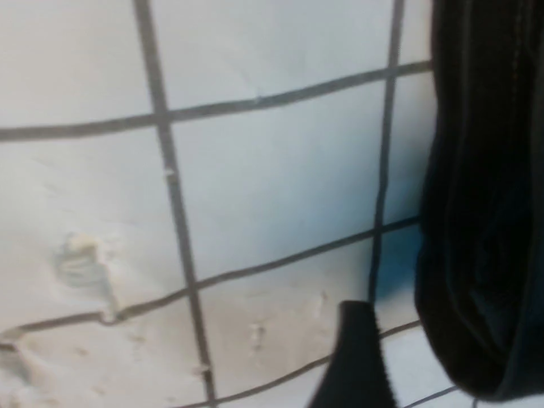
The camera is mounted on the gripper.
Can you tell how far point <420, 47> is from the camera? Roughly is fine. 10 cm, roughly.
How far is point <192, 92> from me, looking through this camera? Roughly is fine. Its depth is about 9 cm.
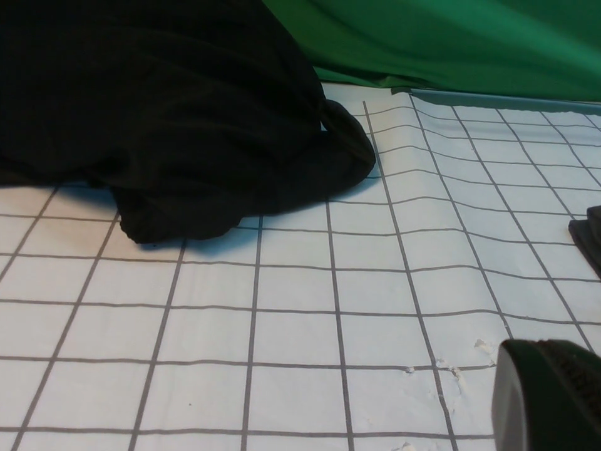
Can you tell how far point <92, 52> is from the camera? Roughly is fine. 37 cm, roughly.
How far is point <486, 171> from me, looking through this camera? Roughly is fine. Its depth is about 48 cm.
